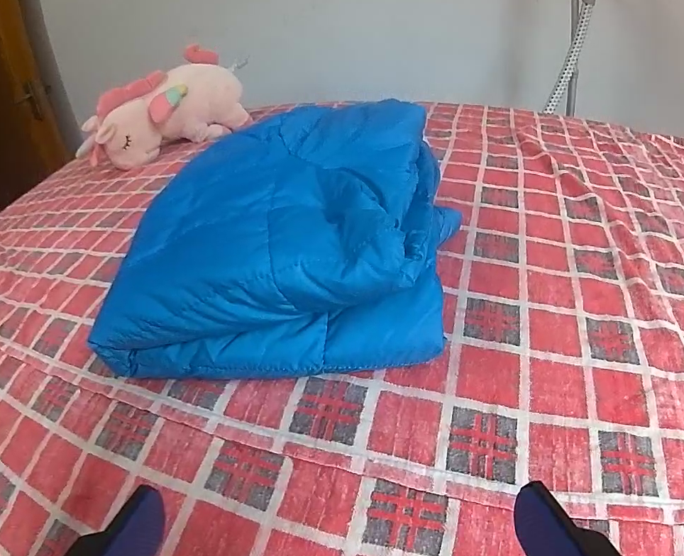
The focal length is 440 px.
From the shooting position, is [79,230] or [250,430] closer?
[250,430]

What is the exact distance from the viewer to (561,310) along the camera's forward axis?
1.001 feet

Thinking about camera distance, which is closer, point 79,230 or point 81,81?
point 79,230

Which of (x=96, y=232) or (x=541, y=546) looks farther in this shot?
(x=96, y=232)

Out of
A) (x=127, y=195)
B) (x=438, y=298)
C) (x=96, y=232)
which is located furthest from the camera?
(x=127, y=195)

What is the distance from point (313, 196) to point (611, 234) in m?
0.31

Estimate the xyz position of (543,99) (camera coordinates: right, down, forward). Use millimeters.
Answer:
(543, -515, 1041)

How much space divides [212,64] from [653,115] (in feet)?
3.56

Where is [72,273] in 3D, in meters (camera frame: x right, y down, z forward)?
(-0.310, -0.019, 0.435)

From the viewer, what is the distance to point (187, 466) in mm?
229

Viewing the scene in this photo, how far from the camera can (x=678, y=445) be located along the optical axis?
0.656 ft

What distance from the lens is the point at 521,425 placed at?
0.23m

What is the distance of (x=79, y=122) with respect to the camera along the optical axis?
5.322 ft

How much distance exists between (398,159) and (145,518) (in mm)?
256

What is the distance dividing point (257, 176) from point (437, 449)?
0.711ft

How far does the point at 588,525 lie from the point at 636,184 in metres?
0.47

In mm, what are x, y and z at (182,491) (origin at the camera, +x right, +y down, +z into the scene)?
(-93, 120, 217)

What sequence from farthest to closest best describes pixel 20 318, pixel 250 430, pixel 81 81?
pixel 81 81 > pixel 20 318 > pixel 250 430

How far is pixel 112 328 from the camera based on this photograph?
248 mm

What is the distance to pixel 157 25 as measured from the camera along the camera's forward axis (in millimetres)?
1251

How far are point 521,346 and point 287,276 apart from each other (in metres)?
0.17

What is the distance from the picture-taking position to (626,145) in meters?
0.59

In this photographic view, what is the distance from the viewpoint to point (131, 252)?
0.950 ft
